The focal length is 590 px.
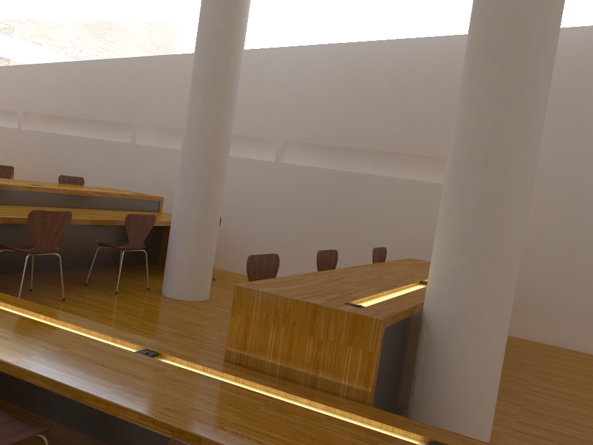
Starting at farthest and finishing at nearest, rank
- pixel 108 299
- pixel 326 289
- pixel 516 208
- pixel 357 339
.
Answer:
pixel 108 299 → pixel 326 289 → pixel 516 208 → pixel 357 339

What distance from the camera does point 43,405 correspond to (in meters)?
3.36

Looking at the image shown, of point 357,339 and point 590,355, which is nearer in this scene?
point 357,339

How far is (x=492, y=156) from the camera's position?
277 cm

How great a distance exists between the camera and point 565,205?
5.57 m

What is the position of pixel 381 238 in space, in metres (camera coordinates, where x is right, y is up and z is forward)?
(0.91, -0.18, 6.36)

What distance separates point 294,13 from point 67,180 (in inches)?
131

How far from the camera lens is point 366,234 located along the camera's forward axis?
6.44 m

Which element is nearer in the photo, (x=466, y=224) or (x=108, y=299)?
(x=466, y=224)

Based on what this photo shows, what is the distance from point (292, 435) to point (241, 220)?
5.11 meters

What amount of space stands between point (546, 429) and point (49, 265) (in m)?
4.43

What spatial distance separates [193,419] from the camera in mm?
2148

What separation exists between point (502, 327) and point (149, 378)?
166cm

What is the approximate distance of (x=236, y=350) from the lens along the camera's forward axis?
2.87 metres

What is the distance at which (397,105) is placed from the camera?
6.31 meters

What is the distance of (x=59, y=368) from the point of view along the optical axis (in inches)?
97.0

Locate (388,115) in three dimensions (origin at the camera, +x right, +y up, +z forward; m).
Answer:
(0.99, 1.14, 6.35)

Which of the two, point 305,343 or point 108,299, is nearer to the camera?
point 305,343

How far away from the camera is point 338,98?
21.7 ft

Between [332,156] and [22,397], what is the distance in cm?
434

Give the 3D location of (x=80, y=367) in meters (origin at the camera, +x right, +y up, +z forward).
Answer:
(-0.91, -0.61, 2.50)

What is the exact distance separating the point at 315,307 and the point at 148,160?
5.60 metres

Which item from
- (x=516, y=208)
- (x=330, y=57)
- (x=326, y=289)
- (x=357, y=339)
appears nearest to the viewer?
(x=357, y=339)
